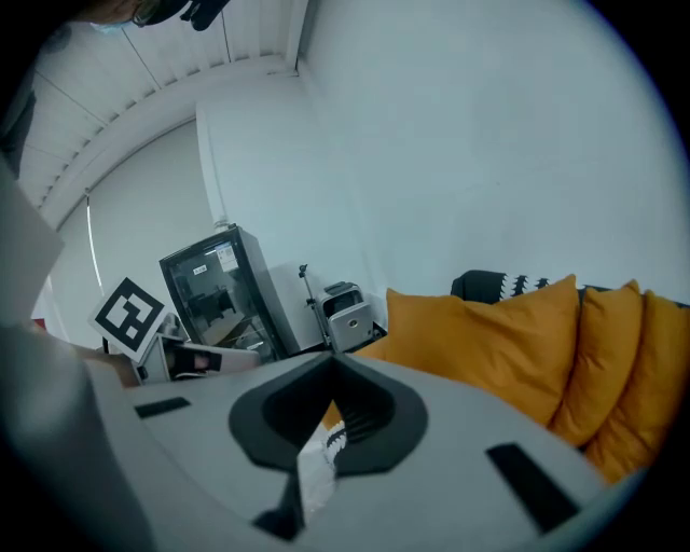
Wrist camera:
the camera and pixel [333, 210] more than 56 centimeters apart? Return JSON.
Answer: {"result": true}
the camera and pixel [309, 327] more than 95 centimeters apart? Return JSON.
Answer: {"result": true}
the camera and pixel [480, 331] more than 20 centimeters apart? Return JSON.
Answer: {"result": true}
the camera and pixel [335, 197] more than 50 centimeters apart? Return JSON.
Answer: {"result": true}
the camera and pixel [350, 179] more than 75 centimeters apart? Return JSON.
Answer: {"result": true}
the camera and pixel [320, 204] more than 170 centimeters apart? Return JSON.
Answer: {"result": false}
